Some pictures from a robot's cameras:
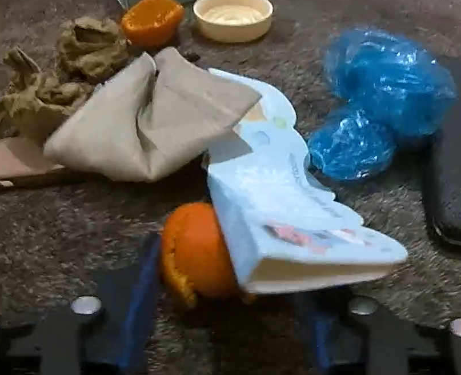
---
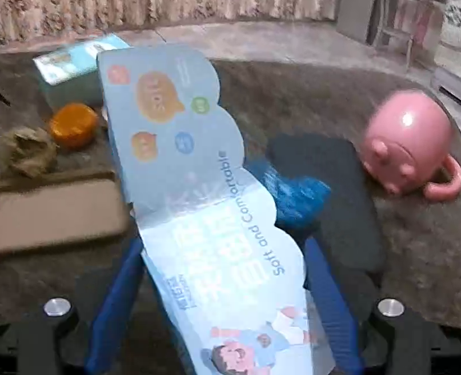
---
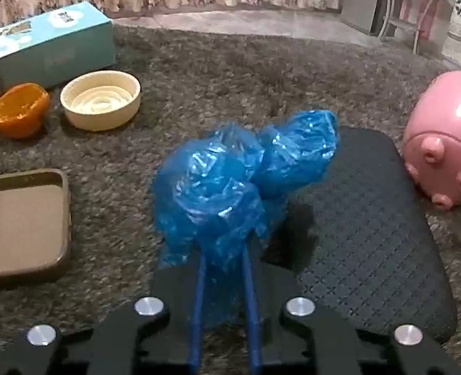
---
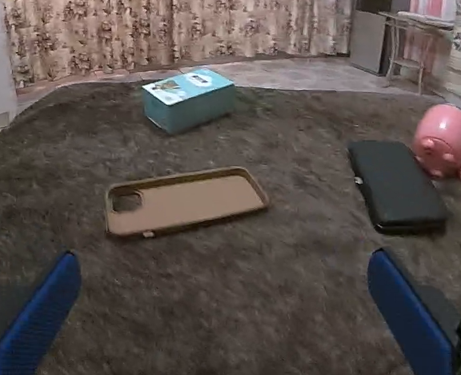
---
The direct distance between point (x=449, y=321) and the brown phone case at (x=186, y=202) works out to 28.1 centimeters.
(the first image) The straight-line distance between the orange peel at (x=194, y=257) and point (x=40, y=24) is 29.6 centimeters.
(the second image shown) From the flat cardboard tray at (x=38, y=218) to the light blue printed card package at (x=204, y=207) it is 16.9 centimeters.
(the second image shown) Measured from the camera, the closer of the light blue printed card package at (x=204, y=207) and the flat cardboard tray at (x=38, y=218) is the light blue printed card package.
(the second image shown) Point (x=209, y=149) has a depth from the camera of 14.3 centimeters.
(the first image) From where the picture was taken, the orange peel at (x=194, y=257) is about 10.3 centimeters away.
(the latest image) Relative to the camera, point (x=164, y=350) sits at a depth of 20.4 centimeters.
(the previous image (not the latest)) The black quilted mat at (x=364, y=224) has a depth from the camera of 16.8 centimeters.
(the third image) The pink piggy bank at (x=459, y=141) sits 17.6 centimeters from the camera.
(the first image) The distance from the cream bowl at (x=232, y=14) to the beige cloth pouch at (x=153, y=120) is 15.4 centimeters.
